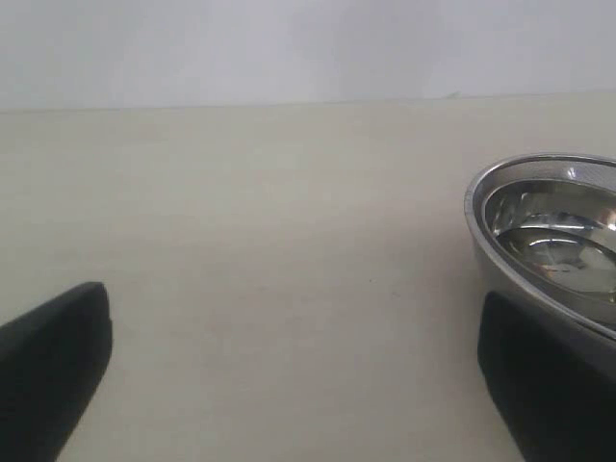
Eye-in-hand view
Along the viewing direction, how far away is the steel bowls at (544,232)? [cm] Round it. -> Measured from the camera, the steel bowls at (544,232) is 38 centimetres away.
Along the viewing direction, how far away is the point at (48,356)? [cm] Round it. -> Measured from the camera, the point at (48,356) is 8 centimetres away.
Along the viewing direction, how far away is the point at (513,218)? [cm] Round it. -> Measured from the camera, the point at (513,218) is 38 centimetres away.
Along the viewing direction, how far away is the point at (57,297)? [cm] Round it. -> Measured from the camera, the point at (57,297) is 35 centimetres away.
